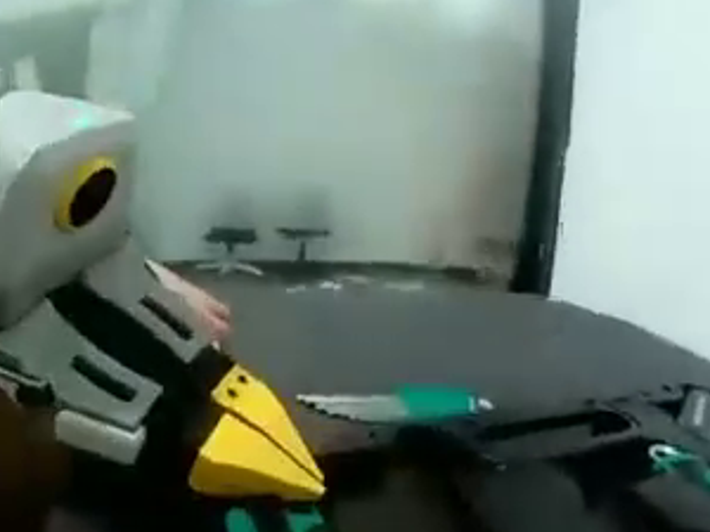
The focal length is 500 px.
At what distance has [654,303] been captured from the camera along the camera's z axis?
2.118 feet

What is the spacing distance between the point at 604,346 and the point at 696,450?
320 millimetres

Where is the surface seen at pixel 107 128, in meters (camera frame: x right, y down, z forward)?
(-0.076, -0.046, 0.139)

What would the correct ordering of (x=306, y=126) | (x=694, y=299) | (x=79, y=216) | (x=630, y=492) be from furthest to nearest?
1. (x=306, y=126)
2. (x=694, y=299)
3. (x=630, y=492)
4. (x=79, y=216)

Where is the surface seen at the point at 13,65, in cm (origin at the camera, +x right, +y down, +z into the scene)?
(-48.5, -32.2, 56.1)

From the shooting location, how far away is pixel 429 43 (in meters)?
0.76

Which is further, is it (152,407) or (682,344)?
(682,344)

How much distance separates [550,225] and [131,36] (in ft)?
2.45

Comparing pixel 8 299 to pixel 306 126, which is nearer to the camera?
pixel 8 299

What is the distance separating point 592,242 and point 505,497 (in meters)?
0.70

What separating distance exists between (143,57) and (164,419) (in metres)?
0.64

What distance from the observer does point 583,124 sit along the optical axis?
79.1cm

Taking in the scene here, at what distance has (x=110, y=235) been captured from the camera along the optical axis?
0.565 ft

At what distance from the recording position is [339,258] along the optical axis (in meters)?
0.79

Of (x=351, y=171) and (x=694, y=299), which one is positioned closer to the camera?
(x=694, y=299)

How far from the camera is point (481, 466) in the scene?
196 mm

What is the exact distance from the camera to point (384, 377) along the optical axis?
14.99 inches

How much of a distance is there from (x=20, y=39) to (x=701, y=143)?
3.155 ft

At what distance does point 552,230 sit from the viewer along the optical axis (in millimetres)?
850

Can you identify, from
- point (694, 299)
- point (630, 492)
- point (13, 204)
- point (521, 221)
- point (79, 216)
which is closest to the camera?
point (13, 204)

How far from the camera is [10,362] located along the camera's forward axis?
5.32 inches

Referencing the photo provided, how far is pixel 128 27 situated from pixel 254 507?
69.3 centimetres

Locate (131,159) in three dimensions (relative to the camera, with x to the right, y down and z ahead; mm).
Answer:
(-75, -39, 156)
